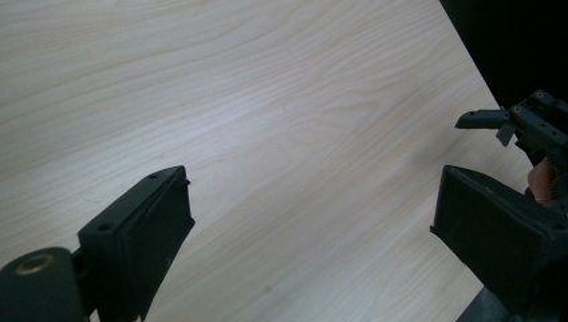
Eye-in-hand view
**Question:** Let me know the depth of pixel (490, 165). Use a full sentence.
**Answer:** By my estimate, pixel (490, 165) is 0.372 m from the camera.

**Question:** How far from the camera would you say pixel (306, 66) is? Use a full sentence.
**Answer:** The camera is separated from pixel (306, 66) by 0.297 m.

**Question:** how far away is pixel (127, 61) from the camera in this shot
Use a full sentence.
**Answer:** Pixel (127, 61) has a depth from the camera of 0.236 m.

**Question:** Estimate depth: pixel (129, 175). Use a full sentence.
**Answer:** The distance from the camera to pixel (129, 175) comes out to 0.221 m.

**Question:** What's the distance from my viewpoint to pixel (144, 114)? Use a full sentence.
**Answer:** Pixel (144, 114) has a depth from the camera of 0.233 m.

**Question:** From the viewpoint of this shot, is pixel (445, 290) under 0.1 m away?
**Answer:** No

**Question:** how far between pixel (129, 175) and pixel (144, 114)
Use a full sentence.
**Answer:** The vector from pixel (129, 175) to pixel (144, 114) has a length of 0.050 m.

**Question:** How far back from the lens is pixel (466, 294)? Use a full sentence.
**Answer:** The photo places pixel (466, 294) at a depth of 0.318 m.

